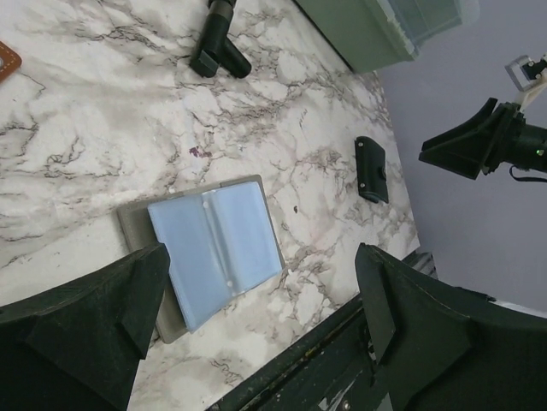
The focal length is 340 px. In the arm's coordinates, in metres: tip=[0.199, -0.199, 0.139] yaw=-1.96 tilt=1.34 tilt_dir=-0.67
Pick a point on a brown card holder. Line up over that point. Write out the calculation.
Brown card holder: pixel (14, 64)
Where the gripper would land: (121, 277)
Gap right in the picture ≈ -0.088 m
Gap up in the picture ≈ 0.115 m
Picture right, in the arm's axes = (cos(yaw), sin(yaw)) = (cos(-1.96), sin(-1.96)) = (-0.379, -0.925)
Picture up, in the arm's axes = (-sin(yaw), cos(yaw)) = (0.925, -0.379)
Move = gap right × picture right + gap up × picture up = -0.088 × (-0.379, -0.925) + 0.115 × (0.925, -0.379) = (0.140, 0.038) m
New position = tip + move = (0.199, -0.199) + (0.140, 0.038) = (0.339, -0.161) m
Length of the move = √(0.140² + 0.038²) = 0.145 m
Lined up before moving (within 0.02 m)? 0.145 ≥ 0.02, so no
